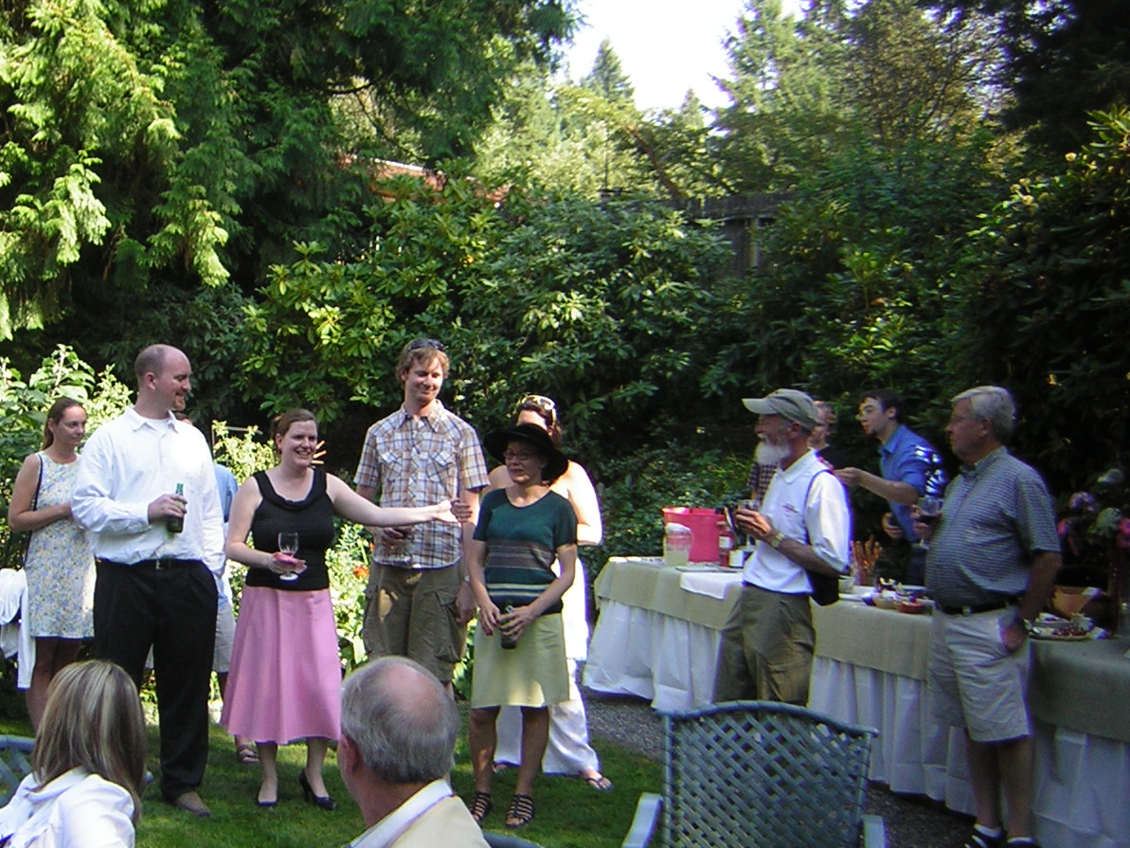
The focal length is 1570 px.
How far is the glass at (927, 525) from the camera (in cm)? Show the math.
Opposite edges: (935, 497), (925, 549)
Physical span ≈ 19.3 cm
Span in the image = sqrt((935 - 925)^2 + (549 - 497)^2) = 53 px
Distance from the camera = focal length * physical span / span in the image = 1570 * 19.3 / 53 = 571.7 cm
